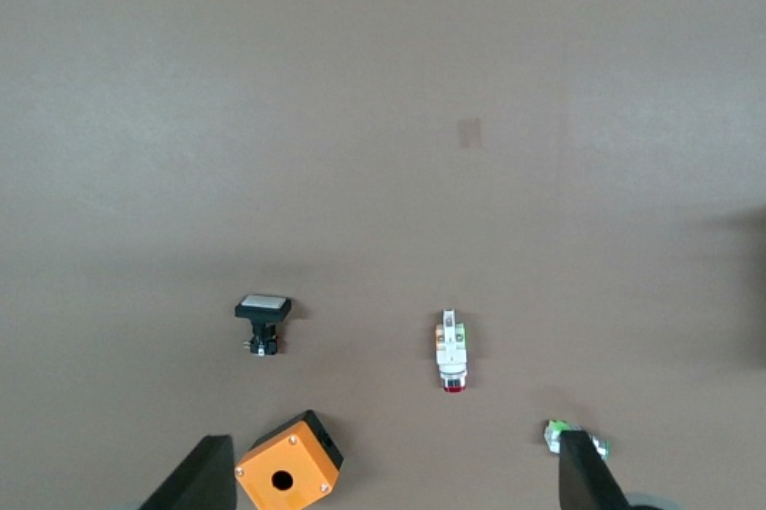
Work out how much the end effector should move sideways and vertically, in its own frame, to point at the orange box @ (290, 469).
13.3 cm to the left, 19.9 cm down
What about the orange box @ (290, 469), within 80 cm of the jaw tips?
yes
